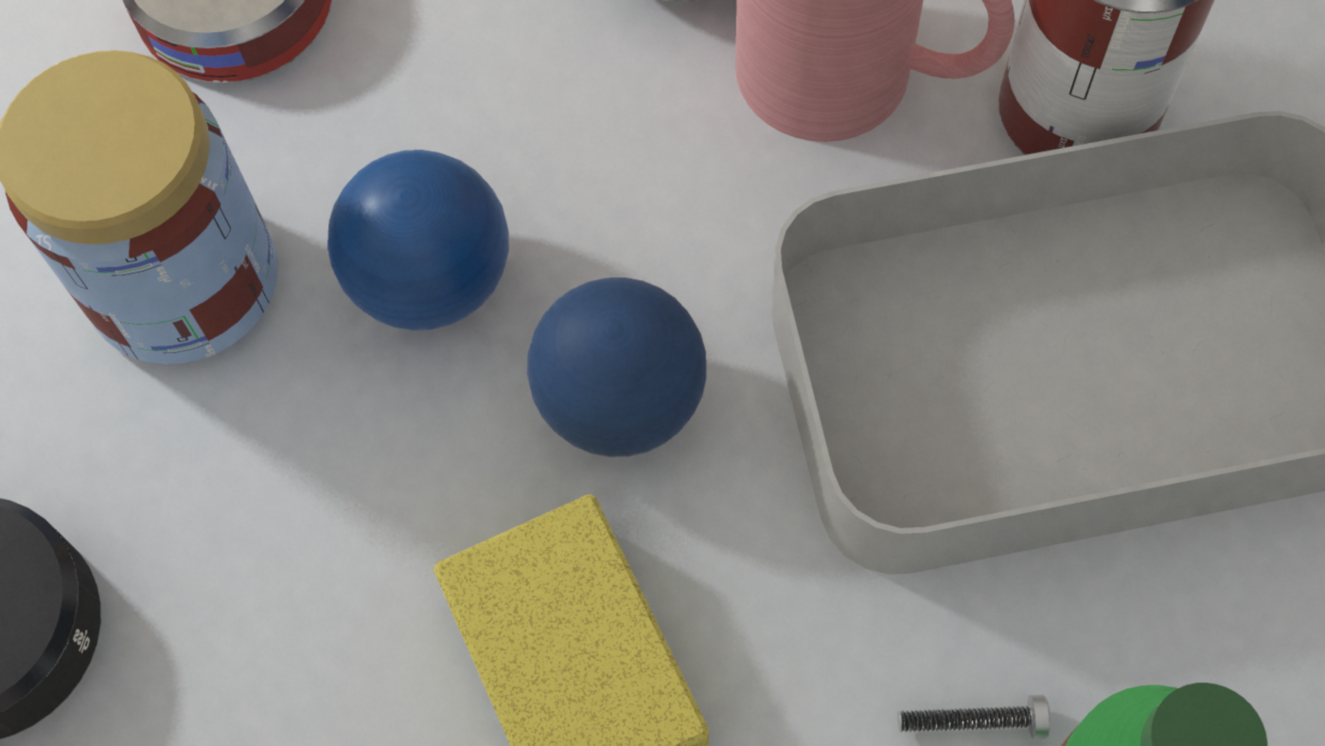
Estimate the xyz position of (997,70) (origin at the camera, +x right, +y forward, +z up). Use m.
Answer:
(0.140, 0.752, 0.127)

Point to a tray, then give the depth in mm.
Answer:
[1060, 341], 698 mm

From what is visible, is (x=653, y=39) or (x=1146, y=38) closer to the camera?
(x=1146, y=38)

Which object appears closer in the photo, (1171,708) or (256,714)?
(1171,708)

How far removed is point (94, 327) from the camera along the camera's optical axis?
0.704 metres

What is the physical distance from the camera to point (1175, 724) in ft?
1.538

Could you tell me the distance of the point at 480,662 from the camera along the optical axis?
621mm

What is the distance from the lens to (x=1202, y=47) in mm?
754

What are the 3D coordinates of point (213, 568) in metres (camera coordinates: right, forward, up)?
(-0.168, 0.672, -0.073)

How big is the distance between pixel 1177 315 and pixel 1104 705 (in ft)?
0.751

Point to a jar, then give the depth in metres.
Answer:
(137, 205), 0.605 metres

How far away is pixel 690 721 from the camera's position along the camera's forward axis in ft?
2.004

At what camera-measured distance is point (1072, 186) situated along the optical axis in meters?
0.708

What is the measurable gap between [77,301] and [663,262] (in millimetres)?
226

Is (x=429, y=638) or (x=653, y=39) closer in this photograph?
(x=429, y=638)

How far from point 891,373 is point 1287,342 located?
15.4 centimetres

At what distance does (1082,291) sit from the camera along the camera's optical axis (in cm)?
70.6

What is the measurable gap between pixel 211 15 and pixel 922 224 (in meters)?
0.300

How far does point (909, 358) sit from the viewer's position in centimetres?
69.6
